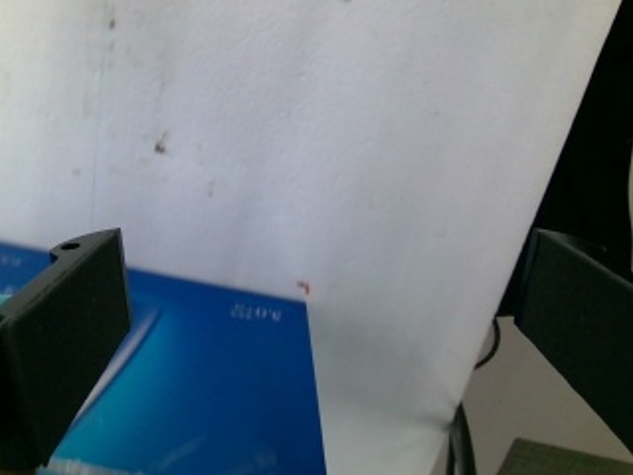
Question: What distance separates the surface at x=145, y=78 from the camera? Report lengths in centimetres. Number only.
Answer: 25.8

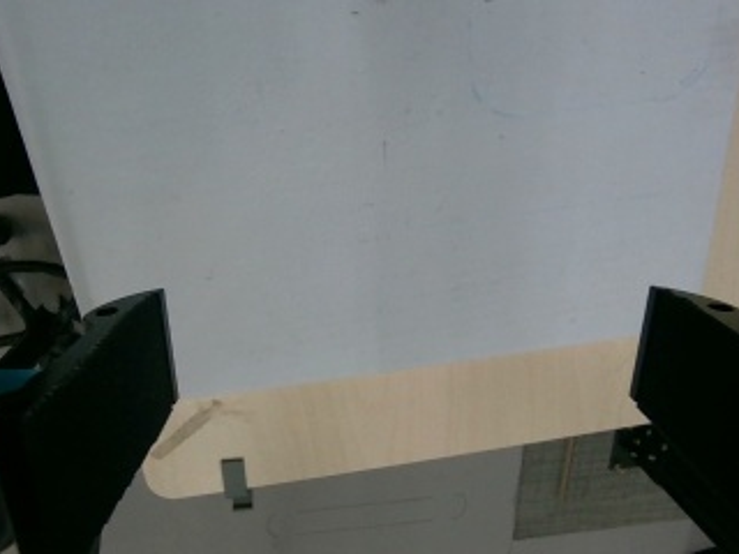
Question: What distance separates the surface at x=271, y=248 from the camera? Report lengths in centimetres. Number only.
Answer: 37.5

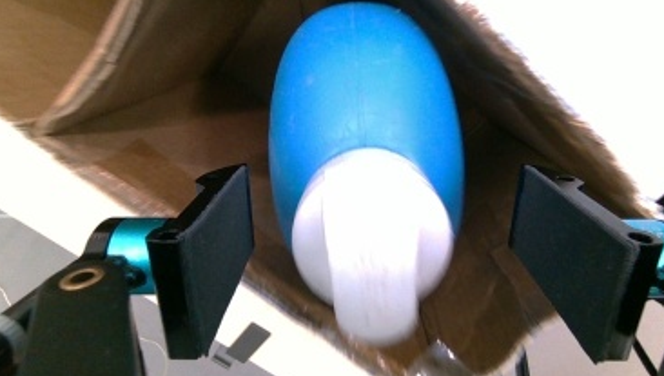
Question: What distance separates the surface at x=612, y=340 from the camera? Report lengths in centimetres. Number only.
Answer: 7.2

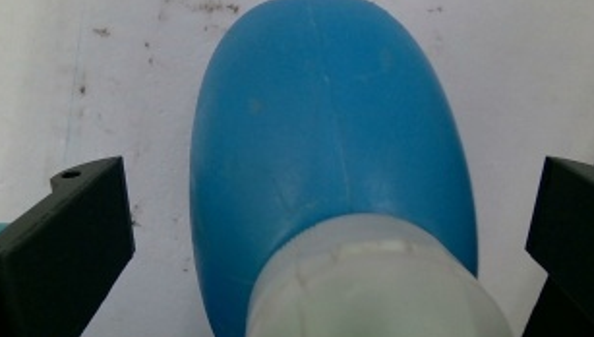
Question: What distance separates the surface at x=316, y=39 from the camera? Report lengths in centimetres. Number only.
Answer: 7.5

